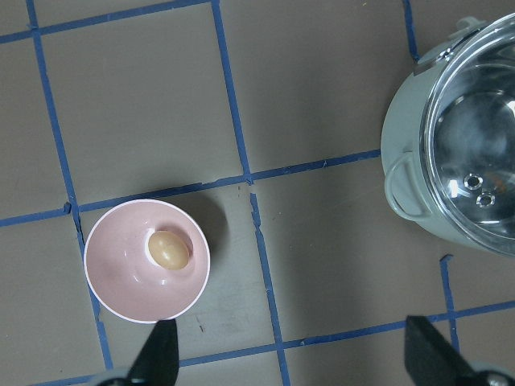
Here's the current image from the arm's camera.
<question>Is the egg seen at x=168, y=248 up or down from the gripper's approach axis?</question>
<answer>Down.</answer>
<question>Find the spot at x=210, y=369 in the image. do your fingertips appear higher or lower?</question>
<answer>Higher.</answer>
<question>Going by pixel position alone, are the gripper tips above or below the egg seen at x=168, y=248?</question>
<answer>Below.</answer>
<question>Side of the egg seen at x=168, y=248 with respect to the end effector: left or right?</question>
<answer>Left.</answer>
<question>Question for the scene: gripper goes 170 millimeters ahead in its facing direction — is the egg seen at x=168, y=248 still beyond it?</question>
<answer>Yes.</answer>
